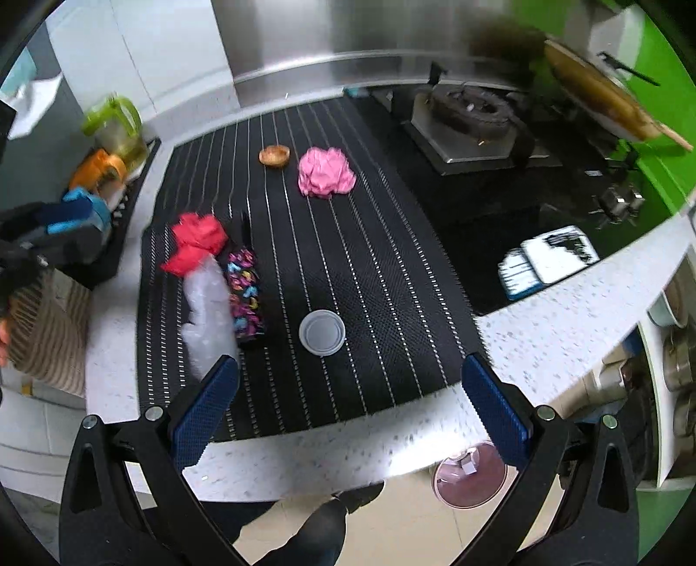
Given the lid at (322, 332) and the pink bin at (470, 479), return the one closer to the camera. Use a full sentence.
For the lid at (322, 332) versus the pink bin at (470, 479), closer to the camera is the lid.

Is the point at (440, 406) nearer to the camera than the red wad at (196, 241), or the other way round? Use a full sentence.
Comparing the red wad at (196, 241) with the point at (440, 406), the nearer to the camera is the point at (440, 406).

What depth would a depth sensor at the camera report for the bag at (209, 304)? Use a full sentence.
Relative to the camera, the bag at (209, 304) sits at a depth of 165 mm.

What is the distance between the camera and the point at (244, 75)? Use a full sentence.
The distance from the camera to the point at (244, 75) is 323 mm.

